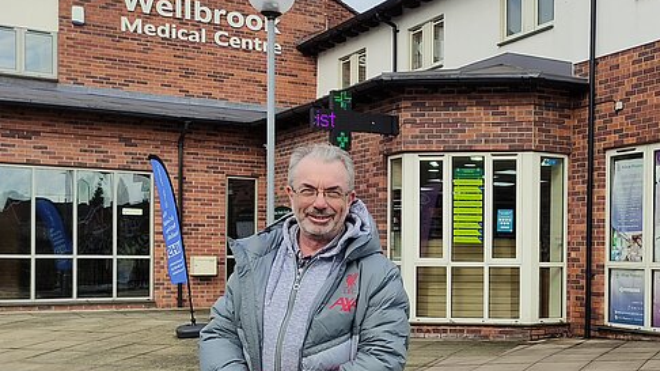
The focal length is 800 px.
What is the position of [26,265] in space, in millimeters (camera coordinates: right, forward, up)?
(-5106, 13639, -1348)

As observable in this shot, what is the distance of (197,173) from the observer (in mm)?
15171

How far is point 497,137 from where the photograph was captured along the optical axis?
10085 millimetres

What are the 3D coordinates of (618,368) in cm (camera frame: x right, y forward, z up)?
(264, 728, -168)

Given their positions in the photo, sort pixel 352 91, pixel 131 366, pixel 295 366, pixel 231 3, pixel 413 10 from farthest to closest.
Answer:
pixel 231 3 → pixel 413 10 → pixel 352 91 → pixel 131 366 → pixel 295 366

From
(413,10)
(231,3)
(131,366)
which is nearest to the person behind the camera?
(131,366)

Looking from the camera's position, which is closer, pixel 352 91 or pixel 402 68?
pixel 352 91

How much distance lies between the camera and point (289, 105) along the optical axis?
1745 cm

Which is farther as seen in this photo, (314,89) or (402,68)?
(314,89)

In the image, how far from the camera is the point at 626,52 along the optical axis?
9.56m

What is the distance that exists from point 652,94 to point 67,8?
10.9 meters

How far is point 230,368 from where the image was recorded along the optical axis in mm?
2615

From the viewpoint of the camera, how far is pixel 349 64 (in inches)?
651

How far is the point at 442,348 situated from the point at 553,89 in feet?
11.7

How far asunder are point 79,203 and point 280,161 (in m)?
3.58

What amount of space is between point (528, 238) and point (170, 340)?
4778mm

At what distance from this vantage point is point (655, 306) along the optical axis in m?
9.14

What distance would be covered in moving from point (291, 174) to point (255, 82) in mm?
14830

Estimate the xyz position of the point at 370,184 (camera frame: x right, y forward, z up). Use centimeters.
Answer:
(56, 1114, 2)

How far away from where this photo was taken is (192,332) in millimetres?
10391

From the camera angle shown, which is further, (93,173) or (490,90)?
(93,173)

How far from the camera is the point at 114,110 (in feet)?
45.7

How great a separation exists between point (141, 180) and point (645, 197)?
8.99m
